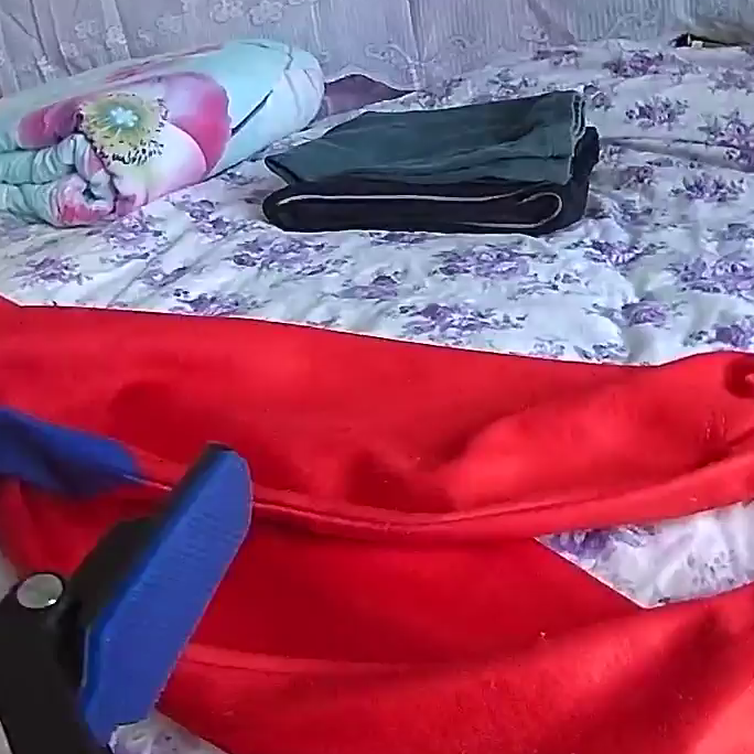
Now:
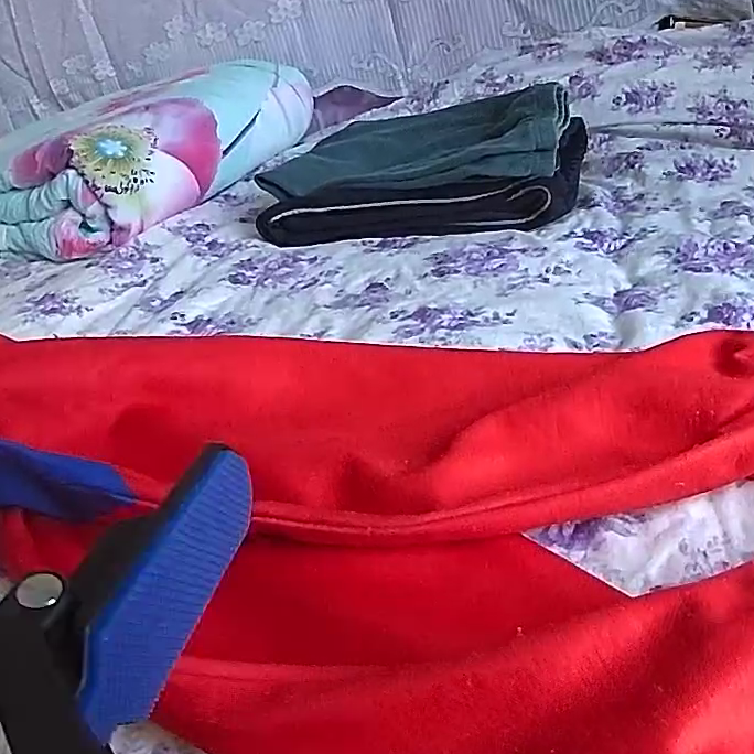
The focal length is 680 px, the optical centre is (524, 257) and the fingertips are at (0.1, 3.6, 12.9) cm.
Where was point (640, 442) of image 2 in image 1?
[653, 455]
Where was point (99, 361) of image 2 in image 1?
[103, 332]
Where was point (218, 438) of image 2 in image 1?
[224, 424]
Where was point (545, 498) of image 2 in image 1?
[560, 505]
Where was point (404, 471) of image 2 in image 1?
[416, 468]
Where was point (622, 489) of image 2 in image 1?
[638, 501]
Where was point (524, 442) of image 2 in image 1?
[538, 448]
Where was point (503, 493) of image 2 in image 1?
[518, 497]
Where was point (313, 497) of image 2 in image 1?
[324, 488]
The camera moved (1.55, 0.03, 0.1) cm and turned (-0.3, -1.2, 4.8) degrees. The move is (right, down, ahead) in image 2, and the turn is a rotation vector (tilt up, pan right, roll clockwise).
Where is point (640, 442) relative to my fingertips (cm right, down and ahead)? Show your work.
Match in image 1: (653, 455)
Lens distortion: small
Corrected for the turn = (653, 455) rotated by (0.3, 1.2, -4.8) degrees = (684, 440)
Parallax in x = 684 - 640 = 44 px
Pixels from centre = 684 - 524 = 160 px
Depth = (focal length * move right - pixels from centre * move ahead) / parallax = (680 * 1.55 - 160 * 0.1) / 44 = (1054 - 16) / 44 = 1038 / 44 = 23.6 cm
Right of the camera ~ 4.2 cm
Down from the camera ~ 6.7 cm
From the fingertips = (right, down, depth) - fingertips = (4.2, 6.7, 23.6) - (0.1, 3.6, 12.9) = (4.1, 3.1, 10.7) cm
Between the fingers? no
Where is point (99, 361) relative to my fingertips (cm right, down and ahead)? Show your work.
Match in image 1: (103, 332)
Lens distortion: too large to triangulate
Depth ~ 26.3 cm
Right of the camera ~ -19.3 cm
Down from the camera ~ 4.7 cm
From the fingertips = (right, down, depth) - fingertips = (-19.3, 4.7, 26.3) - (0.1, 3.6, 12.9) = (-19.4, 1.1, 13.4) cm
Between the fingers? no
